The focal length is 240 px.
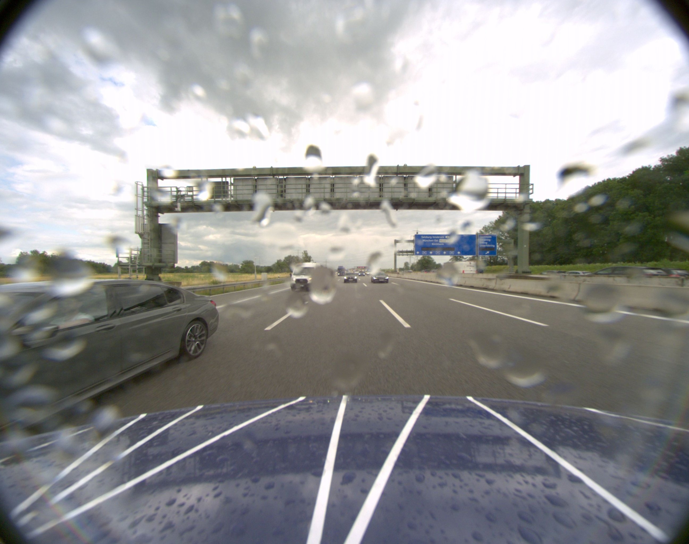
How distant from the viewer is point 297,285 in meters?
19.1

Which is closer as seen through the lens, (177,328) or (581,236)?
(177,328)

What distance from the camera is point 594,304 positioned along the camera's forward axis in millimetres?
9707

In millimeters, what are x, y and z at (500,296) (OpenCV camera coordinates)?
(8784, 1258, 13768)

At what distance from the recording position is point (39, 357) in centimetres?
227

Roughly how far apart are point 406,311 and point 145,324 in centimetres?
799

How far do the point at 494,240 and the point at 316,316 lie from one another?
69019 millimetres

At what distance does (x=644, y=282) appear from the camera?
38.8 feet

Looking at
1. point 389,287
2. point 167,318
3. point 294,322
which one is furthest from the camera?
point 389,287

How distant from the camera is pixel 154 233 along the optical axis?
58.0ft

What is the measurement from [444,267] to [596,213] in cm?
4576

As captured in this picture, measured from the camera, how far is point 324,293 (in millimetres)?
17426

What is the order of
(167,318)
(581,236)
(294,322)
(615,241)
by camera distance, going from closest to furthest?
(167,318) → (294,322) → (615,241) → (581,236)

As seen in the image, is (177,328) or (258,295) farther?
(258,295)

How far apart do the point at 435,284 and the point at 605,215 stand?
77.4 meters

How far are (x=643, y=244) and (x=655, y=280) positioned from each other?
7626cm

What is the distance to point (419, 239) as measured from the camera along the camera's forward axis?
211 feet

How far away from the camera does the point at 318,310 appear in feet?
34.0

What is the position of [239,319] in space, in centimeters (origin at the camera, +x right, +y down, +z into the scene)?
(-385, 163, 873)

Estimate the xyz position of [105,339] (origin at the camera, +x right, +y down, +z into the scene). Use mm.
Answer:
(-2851, 767, 2874)

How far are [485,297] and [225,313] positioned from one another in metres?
13.5

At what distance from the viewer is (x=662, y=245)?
185 ft
